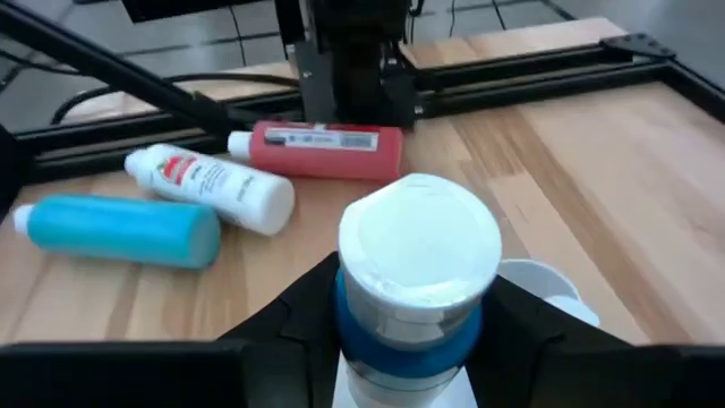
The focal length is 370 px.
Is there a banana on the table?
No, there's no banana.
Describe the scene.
A black gripper holds a white-topped object with a blue band above a wooden tabletop. Blue, white and red bottles lie on their sides on the left, near a black metal frame. A white round item sits partly hidden behind the gripper, and a tiled floor shows in the background.
Find the distance between the red tube seen at (324, 150) and the camera.
325 mm
How wide should I open the fingers to get around the red tube seen at (324, 150)?
47 mm
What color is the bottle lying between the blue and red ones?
White
